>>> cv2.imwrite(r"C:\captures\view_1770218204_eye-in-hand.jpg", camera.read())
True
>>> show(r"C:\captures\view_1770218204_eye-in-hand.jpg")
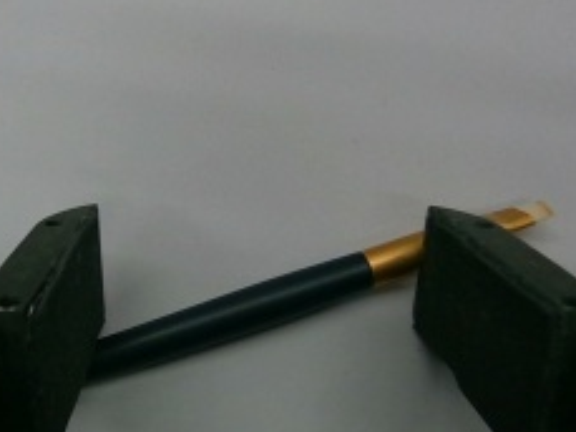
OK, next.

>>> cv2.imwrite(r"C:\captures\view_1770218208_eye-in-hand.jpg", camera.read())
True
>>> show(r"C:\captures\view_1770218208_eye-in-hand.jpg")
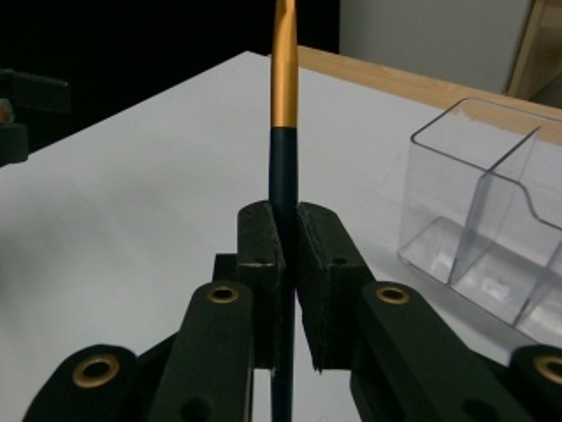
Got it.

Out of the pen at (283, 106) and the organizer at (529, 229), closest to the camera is the pen.
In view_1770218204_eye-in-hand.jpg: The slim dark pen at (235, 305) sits 101 millimeters from the camera.
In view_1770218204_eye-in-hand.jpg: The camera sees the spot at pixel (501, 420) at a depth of 72 millimeters.
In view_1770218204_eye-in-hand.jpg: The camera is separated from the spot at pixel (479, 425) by 100 millimeters.
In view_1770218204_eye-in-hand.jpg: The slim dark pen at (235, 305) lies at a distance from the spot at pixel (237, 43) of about 67 millimeters.
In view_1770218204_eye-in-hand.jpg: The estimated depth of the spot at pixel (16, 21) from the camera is 128 millimeters.
